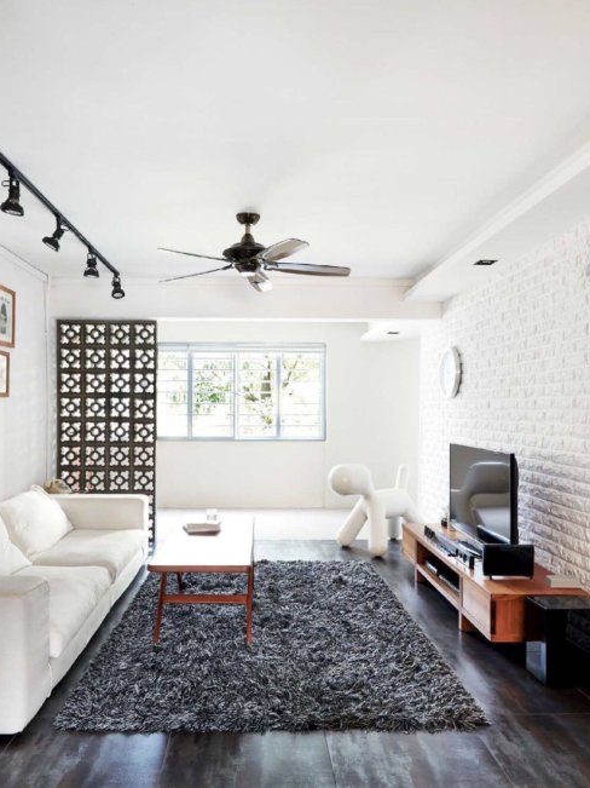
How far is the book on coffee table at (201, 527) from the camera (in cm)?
398.2
